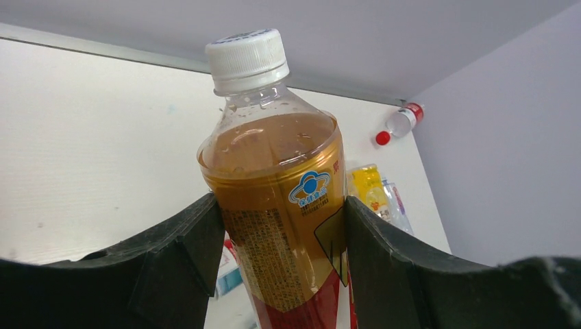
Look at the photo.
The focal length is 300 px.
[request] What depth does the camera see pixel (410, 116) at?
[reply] 74.7 cm
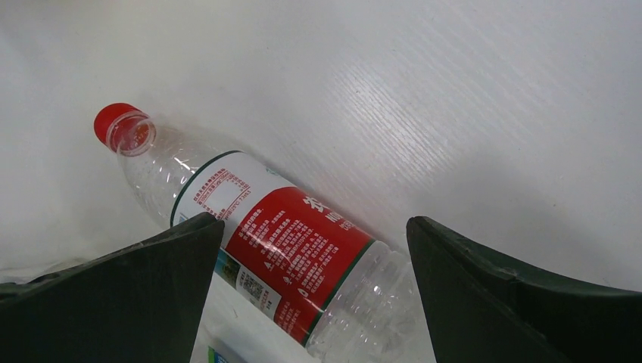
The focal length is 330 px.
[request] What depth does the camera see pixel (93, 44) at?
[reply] 28.6 cm
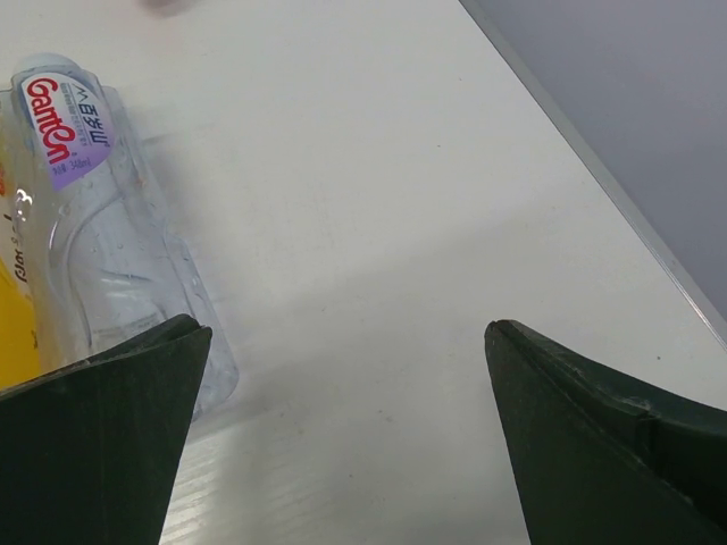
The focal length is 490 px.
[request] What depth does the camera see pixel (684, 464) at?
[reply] 6.4 cm
